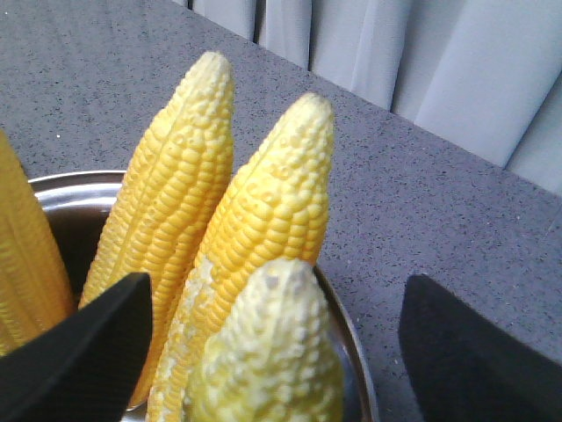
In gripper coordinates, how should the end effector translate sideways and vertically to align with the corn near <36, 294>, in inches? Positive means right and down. -4.3, 1.5
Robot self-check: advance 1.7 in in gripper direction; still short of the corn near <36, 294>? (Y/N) Y.
